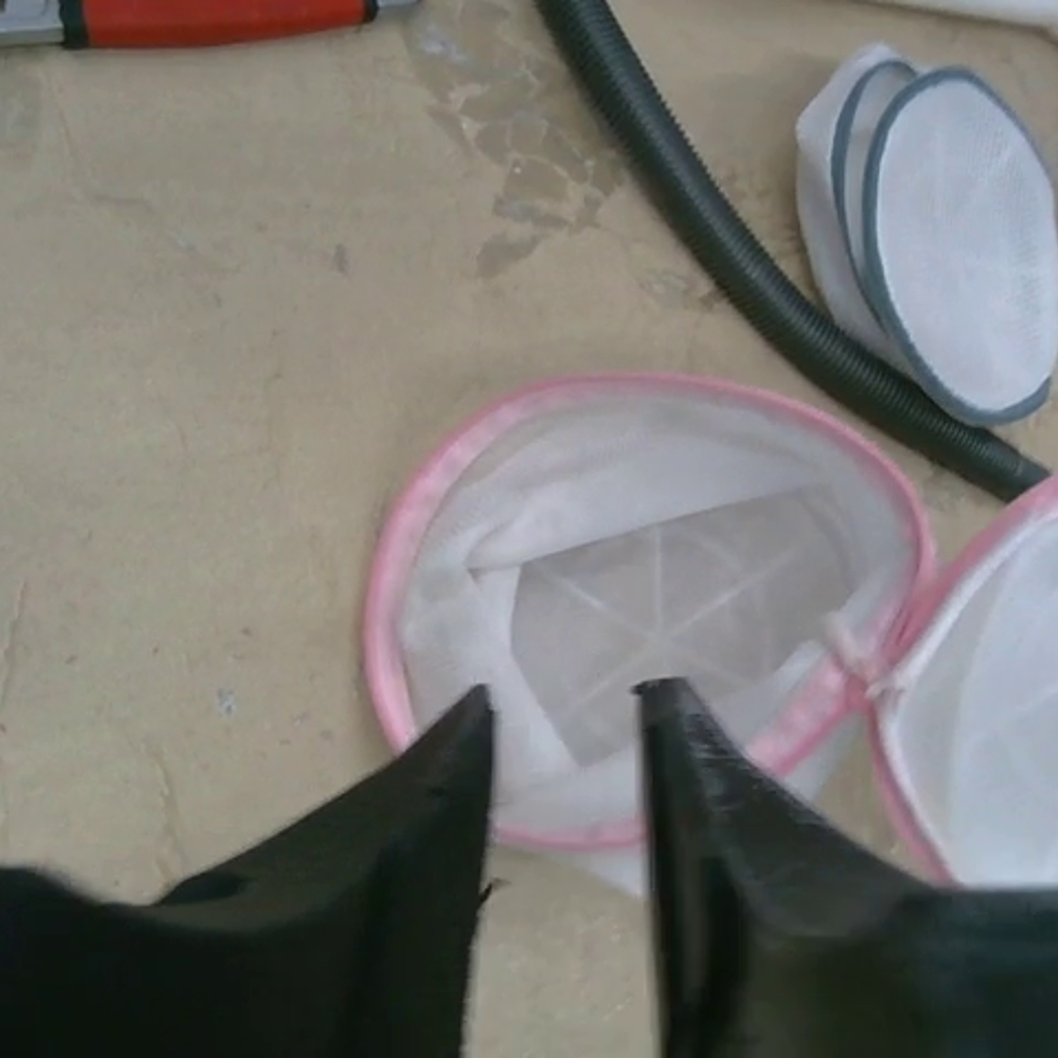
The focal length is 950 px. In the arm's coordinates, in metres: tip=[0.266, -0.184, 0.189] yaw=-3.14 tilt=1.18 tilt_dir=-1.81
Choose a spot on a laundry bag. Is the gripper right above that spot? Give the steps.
Laundry bag: at (653, 527)
Spot straight below the gripper: (317, 752)
Offset right in the image ≈ 0.120 m
Offset up in the image ≈ 0.091 m
Image right, in the arm's axes = (cos(yaw), sin(yaw)) = (cos(-3.14), sin(-3.14)) = (-1.000, -0.002)
Image up, in the arm's axes = (-sin(yaw), cos(yaw)) = (0.002, -1.000)
Move = offset right * image right + offset up * image up = 0.120 * (-1.000, -0.002) + 0.091 * (0.002, -1.000) = (-0.120, -0.091) m
New position = tip + move = (0.266, -0.184) + (-0.120, -0.091) = (0.146, -0.275) m
Distance to move = sqrt((-0.120)^2 + (-0.091)^2) = 0.151 m
Lined up (within 0.02 m)? 0.151 >= 0.02, so no
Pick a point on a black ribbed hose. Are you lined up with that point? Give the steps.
Black ribbed hose: at (827, 353)
Spot straight below the gripper: (317, 752)
Offset right in the image ≈ 0.200 m
Offset up in the image ≈ 0.180 m
Image right, in the arm's axes = (cos(yaw), sin(yaw)) = (cos(-3.14), sin(-3.14)) = (-1.000, -0.002)
Image up, in the arm's axes = (-sin(yaw), cos(yaw)) = (0.002, -1.000)
Move = offset right * image right + offset up * image up = 0.200 * (-1.000, -0.002) + 0.180 * (0.002, -1.000) = (-0.200, -0.180) m
New position = tip + move = (0.266, -0.184) + (-0.200, -0.180) = (0.066, -0.364) m
Distance to move = sqrt((-0.200)^2 + (-0.180)^2) = 0.269 m
Lined up (within 0.02 m)? 0.269 >= 0.02, so no
